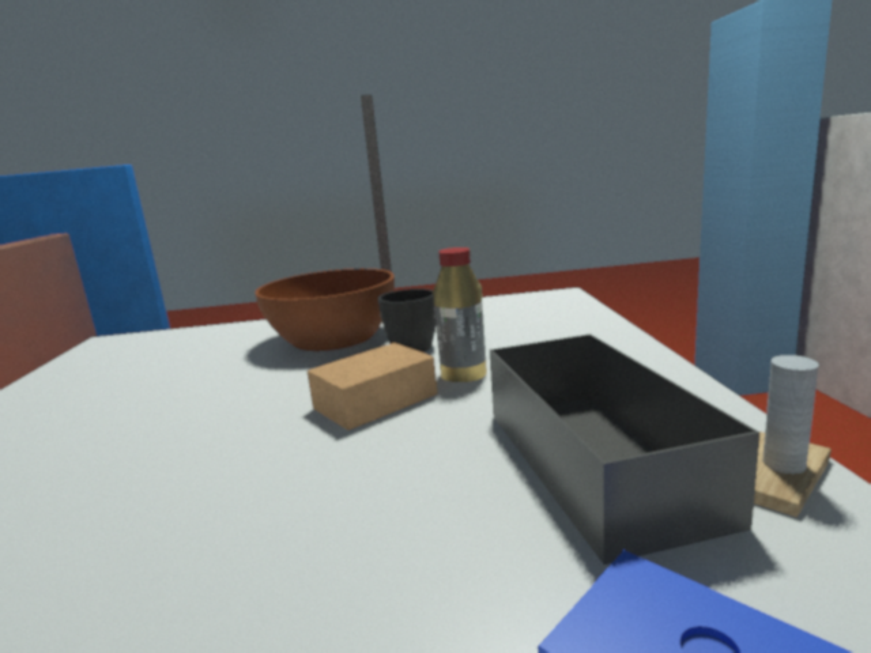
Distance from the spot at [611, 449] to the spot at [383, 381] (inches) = 7.6
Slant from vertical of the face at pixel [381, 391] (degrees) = 0
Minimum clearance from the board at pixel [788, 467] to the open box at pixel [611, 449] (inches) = 0.2
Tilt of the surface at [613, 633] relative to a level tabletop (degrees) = 0
